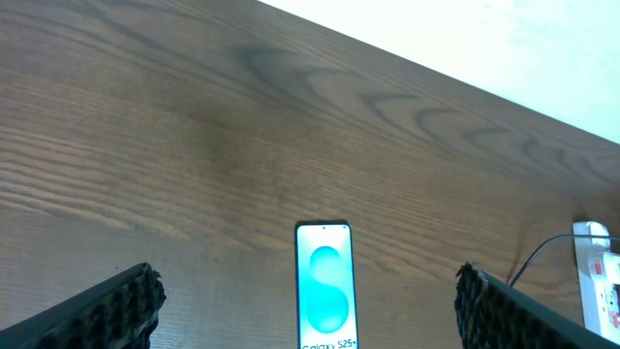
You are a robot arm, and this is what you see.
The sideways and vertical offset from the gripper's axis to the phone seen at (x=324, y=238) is 14 millimeters right and 175 millimeters down.
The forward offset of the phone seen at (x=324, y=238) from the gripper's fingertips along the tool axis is 250 millimeters.
